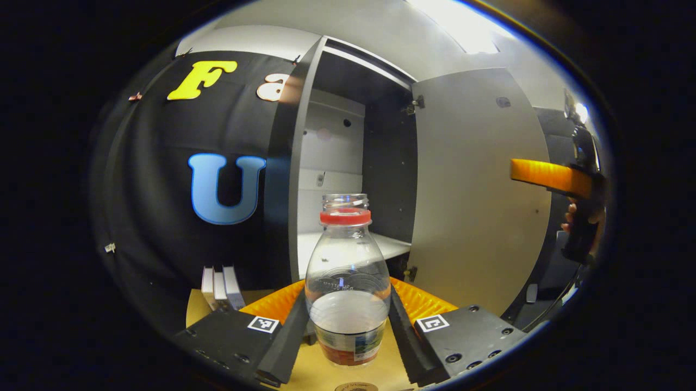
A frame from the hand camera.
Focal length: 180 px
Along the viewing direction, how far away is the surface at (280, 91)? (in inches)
26.2 inches.
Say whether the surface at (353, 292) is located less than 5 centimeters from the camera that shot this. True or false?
False.
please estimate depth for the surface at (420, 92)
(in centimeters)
43.1 centimeters.
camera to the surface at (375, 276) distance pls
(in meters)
0.091 meters.
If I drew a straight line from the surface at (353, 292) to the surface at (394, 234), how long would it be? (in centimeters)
50.5 centimeters.
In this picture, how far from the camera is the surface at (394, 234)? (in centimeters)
55.9 centimeters.
